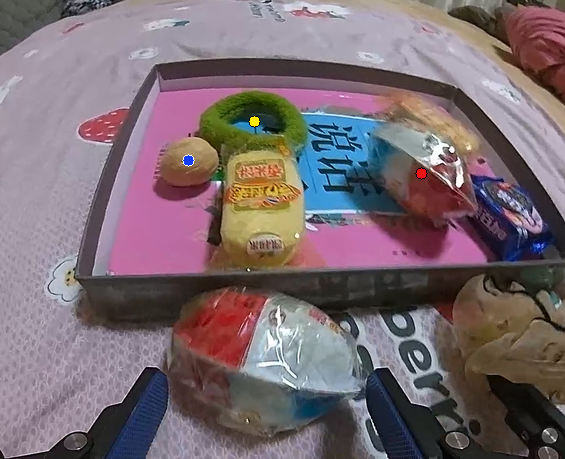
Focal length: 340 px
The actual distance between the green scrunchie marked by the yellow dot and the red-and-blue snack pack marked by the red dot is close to 14.0cm.
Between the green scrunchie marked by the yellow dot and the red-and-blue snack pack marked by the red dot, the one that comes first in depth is the red-and-blue snack pack.
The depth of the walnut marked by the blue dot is 18.5cm.
